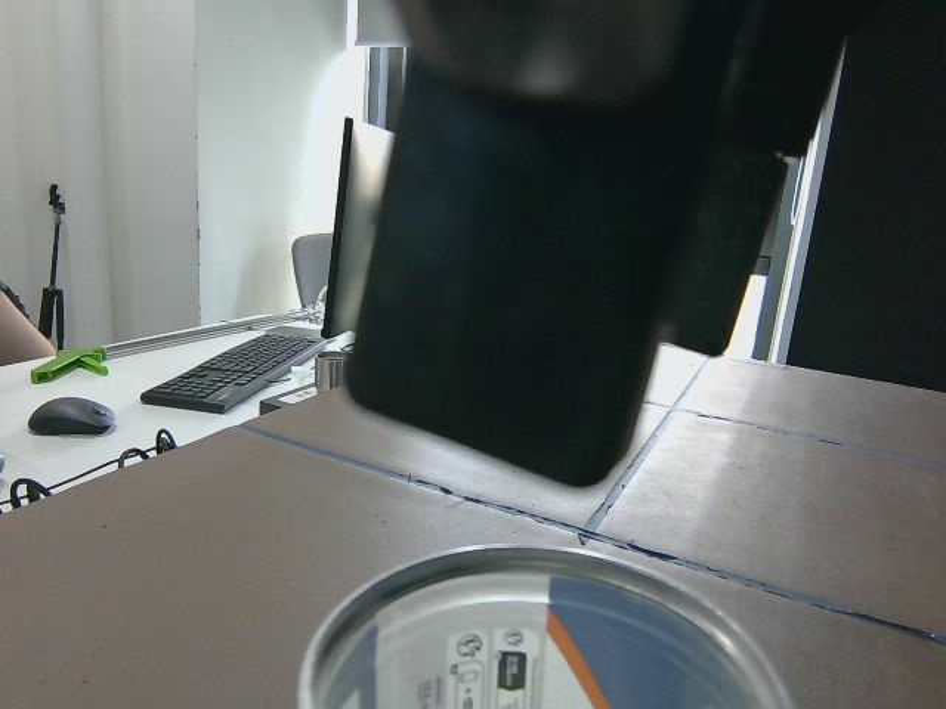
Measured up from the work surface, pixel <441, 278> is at 27 cm.
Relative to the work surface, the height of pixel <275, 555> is 0 cm.
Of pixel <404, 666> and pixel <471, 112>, pixel <404, 666> is lower.
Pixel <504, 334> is 26 cm above the work surface.
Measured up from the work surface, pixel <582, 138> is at 29 cm.
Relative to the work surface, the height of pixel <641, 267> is 27 cm.
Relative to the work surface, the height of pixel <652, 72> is 30 cm.
